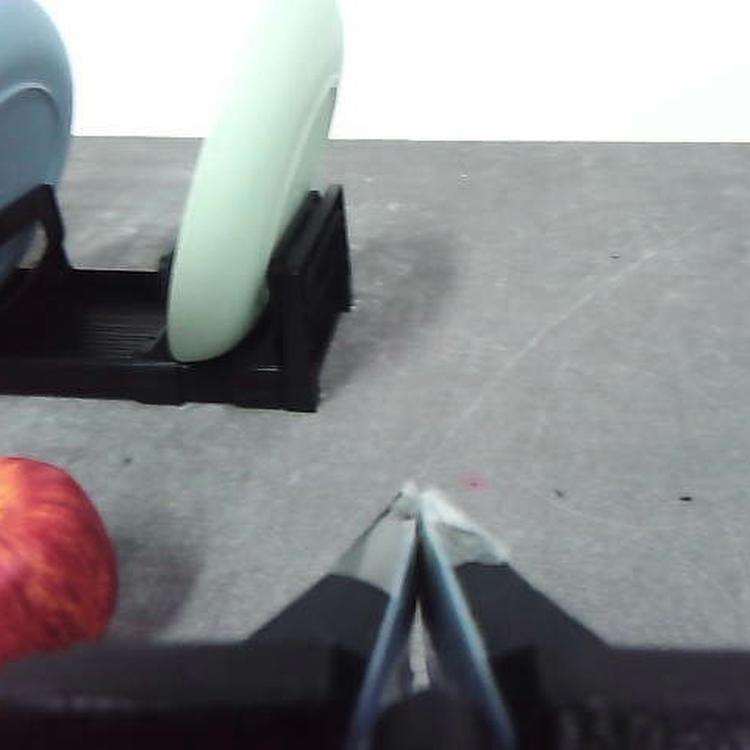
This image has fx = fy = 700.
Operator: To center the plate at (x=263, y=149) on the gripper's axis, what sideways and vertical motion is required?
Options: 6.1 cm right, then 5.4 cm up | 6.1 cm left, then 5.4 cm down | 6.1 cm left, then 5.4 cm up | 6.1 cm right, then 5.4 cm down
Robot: 6.1 cm left, then 5.4 cm up
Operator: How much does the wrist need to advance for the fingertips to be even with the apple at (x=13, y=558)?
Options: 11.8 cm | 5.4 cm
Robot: 5.4 cm
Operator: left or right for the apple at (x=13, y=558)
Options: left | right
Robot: left
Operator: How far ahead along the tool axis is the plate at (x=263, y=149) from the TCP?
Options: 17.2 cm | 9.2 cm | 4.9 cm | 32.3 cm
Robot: 17.2 cm
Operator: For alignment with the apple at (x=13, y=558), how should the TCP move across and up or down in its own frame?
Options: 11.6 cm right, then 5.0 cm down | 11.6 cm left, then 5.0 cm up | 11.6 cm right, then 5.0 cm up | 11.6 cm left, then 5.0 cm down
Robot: 11.6 cm left, then 5.0 cm down
